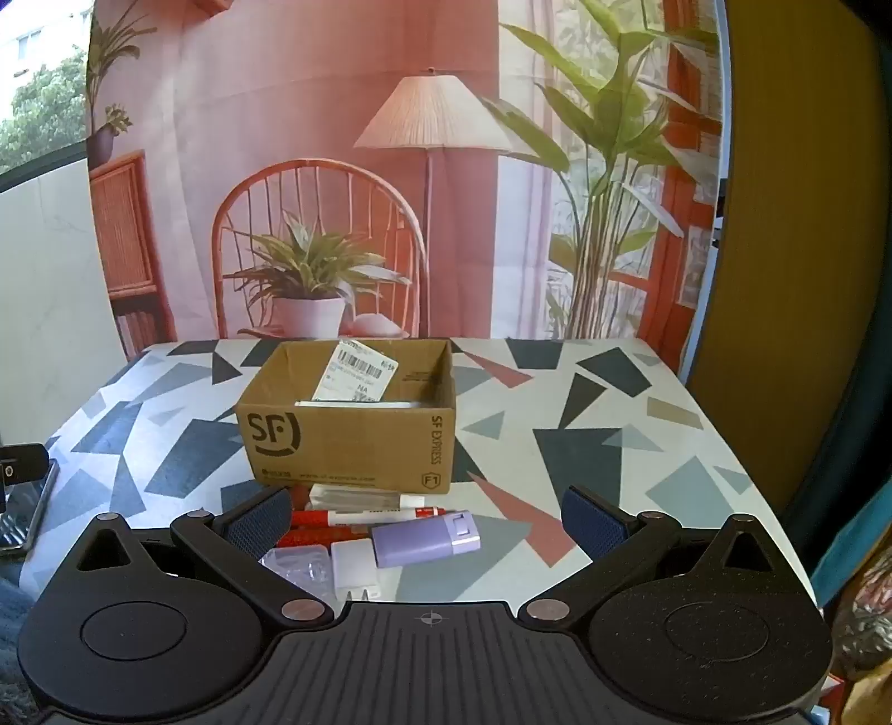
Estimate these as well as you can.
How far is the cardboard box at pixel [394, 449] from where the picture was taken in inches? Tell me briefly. 15 inches.
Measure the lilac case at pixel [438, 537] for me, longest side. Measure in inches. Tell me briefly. Estimated 3 inches.
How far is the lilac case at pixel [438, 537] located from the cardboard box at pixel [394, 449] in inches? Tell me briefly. About 4 inches, straight-line.
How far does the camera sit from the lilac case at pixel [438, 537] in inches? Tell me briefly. Approximately 13 inches.
